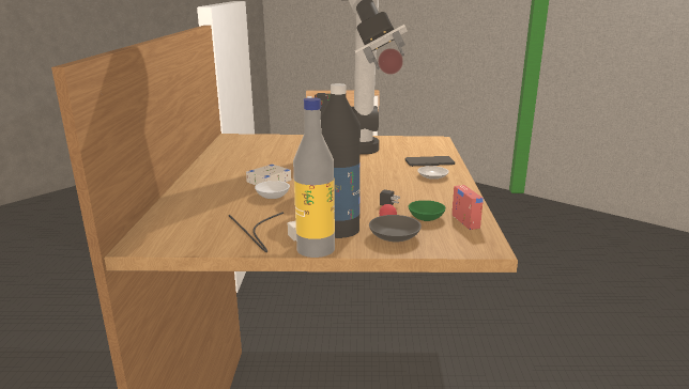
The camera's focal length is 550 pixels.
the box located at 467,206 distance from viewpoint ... 1.19 metres
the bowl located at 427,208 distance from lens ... 1.28 metres
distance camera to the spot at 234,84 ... 2.67 metres
